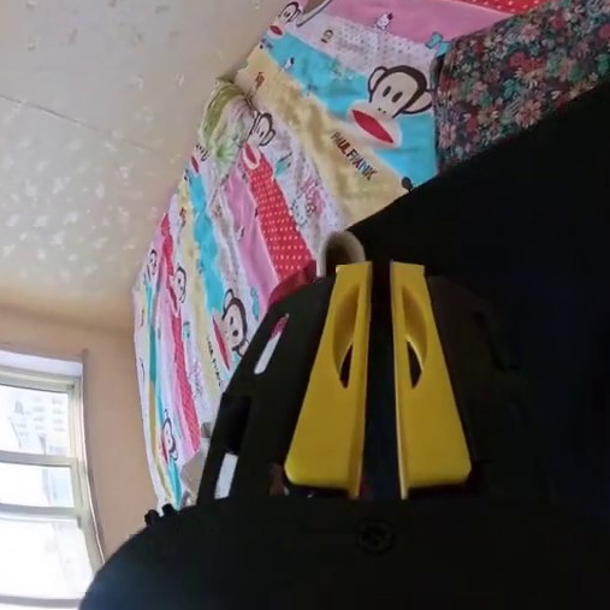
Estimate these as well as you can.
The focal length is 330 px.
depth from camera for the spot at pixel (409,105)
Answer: 69 centimeters from the camera.
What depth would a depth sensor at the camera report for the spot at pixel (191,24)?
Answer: 146 centimeters from the camera.
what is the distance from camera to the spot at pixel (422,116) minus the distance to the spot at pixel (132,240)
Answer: Something like -186 centimeters.
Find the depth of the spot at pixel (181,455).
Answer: 161 centimeters from the camera.
